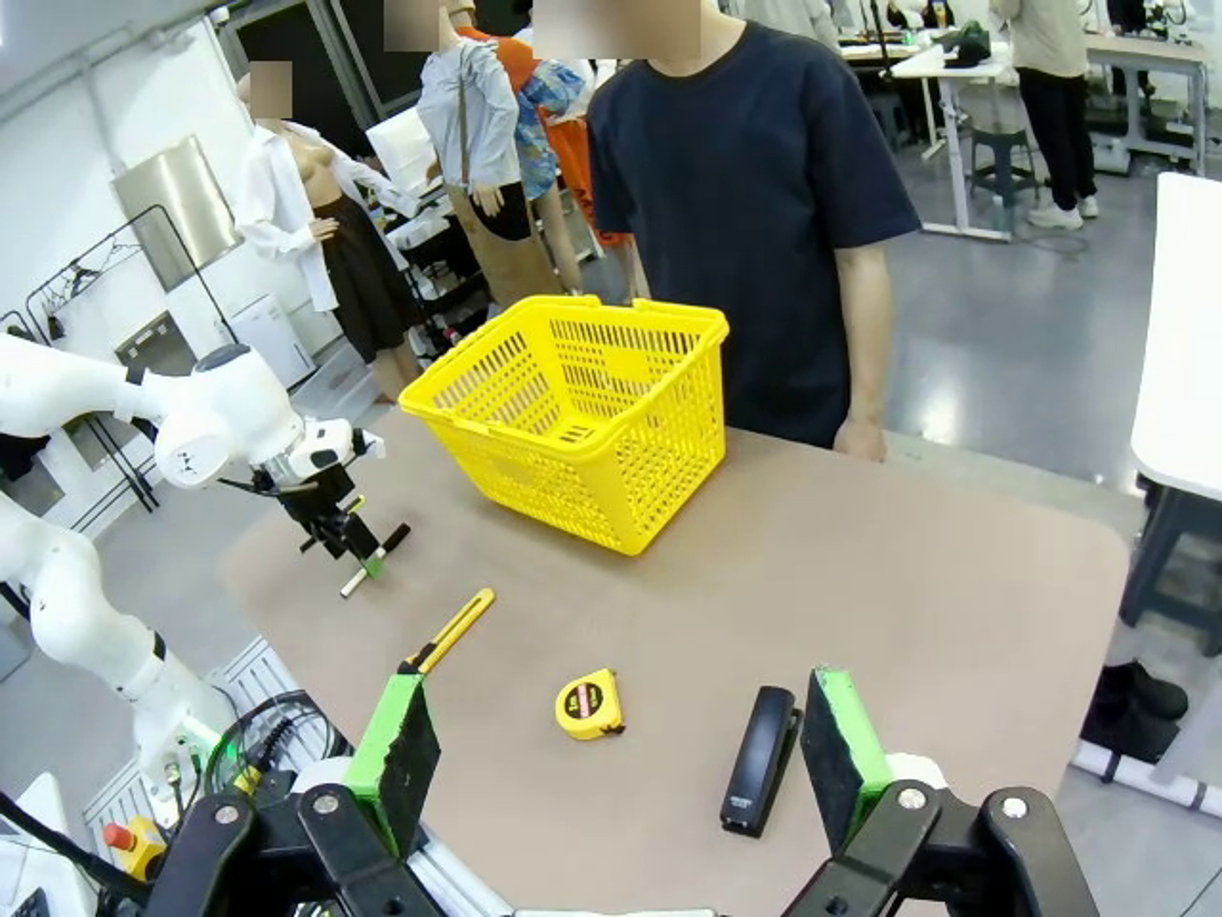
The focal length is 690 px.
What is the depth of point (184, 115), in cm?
318.2
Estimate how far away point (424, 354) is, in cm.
346.1
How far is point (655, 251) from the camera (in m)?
0.917
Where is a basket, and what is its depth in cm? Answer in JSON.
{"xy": [575, 409], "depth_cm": 99.7}
